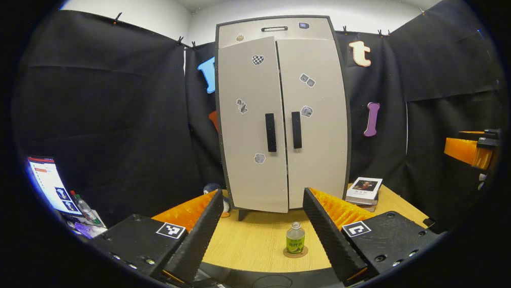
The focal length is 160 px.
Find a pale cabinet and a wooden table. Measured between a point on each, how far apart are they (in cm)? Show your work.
Pale cabinet: at (284, 117), depth ~ 53.8 cm
Wooden table: at (253, 244), depth ~ 49.4 cm
Offset across the image ~ 60.5 cm
Depth offset = 53.8 - 49.4 = 4.4 cm
Straight-line distance = sqrt(offset across the image**2 + depth offset**2) = sqrt(60.5**2 + 4.4**2) = 60.7 cm
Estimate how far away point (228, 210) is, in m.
0.776
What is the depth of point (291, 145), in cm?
54.5
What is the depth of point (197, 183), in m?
1.288
